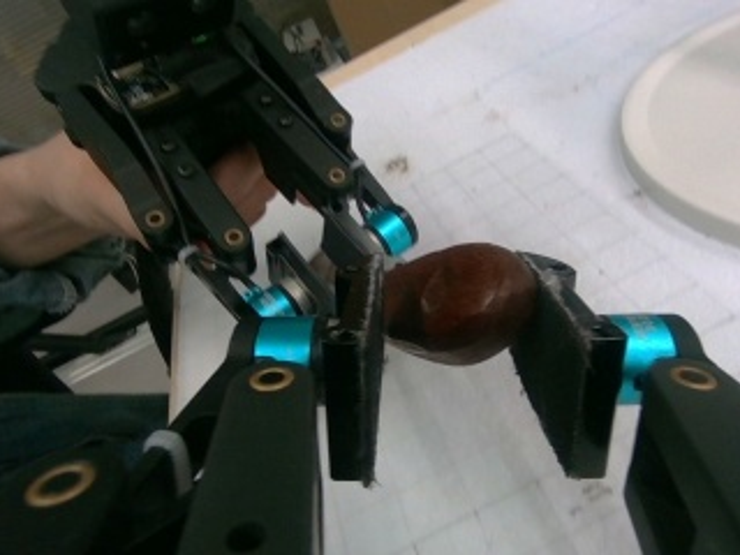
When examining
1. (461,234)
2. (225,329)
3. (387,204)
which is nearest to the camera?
(387,204)

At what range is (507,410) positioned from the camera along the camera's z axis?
0.192m

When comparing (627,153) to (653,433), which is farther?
(627,153)

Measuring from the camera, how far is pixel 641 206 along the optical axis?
0.232m

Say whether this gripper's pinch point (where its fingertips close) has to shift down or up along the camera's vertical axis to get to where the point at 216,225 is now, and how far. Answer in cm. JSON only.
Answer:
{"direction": "up", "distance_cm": 2.1}

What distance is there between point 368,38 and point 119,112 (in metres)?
1.887

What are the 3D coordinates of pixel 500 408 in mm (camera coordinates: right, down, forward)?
(51, 51, 195)

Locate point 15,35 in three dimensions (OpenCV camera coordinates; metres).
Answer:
(-1.402, -0.958, 2.057)

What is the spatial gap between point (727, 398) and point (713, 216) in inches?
6.91

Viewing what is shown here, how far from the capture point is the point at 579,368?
0.076 m

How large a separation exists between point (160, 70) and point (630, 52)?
299 millimetres

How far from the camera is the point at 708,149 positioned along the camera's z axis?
0.224 m

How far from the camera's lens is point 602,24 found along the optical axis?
1.191ft

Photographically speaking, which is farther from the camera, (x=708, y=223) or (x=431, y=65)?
(x=431, y=65)

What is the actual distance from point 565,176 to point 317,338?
0.228m

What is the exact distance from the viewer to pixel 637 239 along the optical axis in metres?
0.221

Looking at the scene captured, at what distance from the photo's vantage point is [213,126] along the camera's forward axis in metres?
0.184

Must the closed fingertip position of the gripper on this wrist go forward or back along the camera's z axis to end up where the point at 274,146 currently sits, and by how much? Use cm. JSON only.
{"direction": "forward", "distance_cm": 6.5}

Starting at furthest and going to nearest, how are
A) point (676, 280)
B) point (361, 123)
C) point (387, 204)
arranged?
point (361, 123)
point (676, 280)
point (387, 204)

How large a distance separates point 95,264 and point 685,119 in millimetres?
342

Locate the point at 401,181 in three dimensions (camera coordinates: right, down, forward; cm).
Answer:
(2.1, -6.3, 32.9)

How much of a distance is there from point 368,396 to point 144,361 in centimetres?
148.1

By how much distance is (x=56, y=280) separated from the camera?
29.9cm

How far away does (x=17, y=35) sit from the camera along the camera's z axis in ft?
6.758

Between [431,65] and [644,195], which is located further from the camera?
[431,65]

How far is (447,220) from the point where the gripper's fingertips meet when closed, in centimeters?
17.8

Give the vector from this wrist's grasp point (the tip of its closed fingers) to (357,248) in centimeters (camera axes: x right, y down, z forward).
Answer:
(-1.9, -1.5, 4.6)
